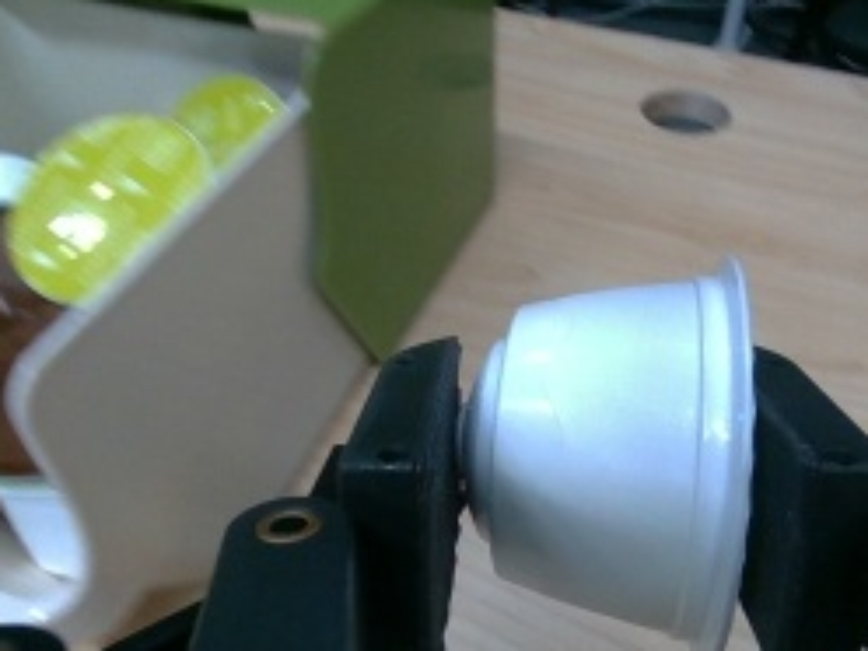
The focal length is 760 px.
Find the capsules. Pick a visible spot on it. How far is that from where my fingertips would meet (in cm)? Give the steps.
Where the fingertips would meet: at (565, 429), depth ≈ 11.2 cm
Capsules: at (96, 204), depth ≈ 18.6 cm
Forward = object depth - fingertip depth = 18.6 - 11.2 = 7.4 cm
Right of the fingertips ≈ -10.9 cm
Down from the fingertips ≈ -5.0 cm
Distance = sqrt(forward^2 + right^2 + down^2) = sqrt(7.4^2 + (-10.9)^2 + (-5.0)^2) = 14.1 cm
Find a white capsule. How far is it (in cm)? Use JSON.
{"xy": [617, 453], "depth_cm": 8.4}
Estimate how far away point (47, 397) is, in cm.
13.9
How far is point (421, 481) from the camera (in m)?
0.074
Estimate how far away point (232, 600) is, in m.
0.061
